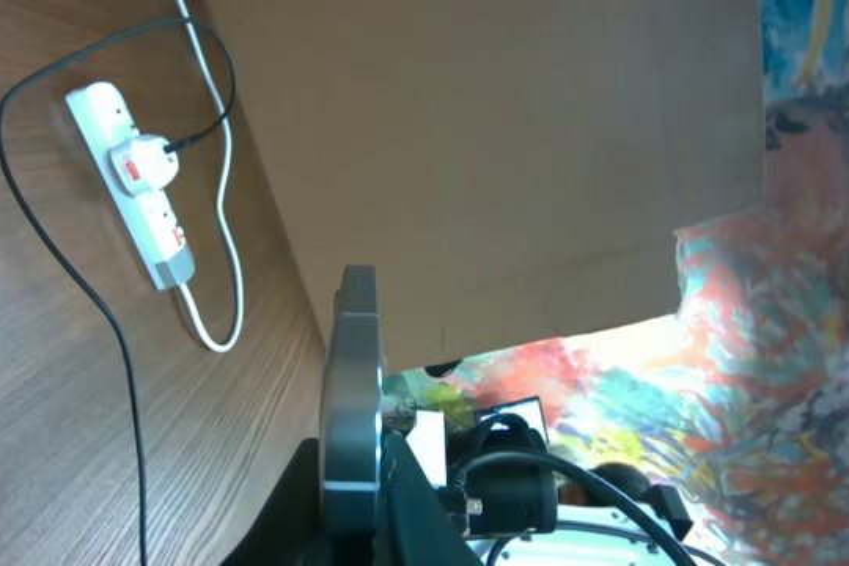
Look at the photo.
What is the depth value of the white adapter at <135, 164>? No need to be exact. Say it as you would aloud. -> four hundred fifty-two millimetres
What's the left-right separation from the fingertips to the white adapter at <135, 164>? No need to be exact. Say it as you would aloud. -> left: one hundred ninety-two millimetres
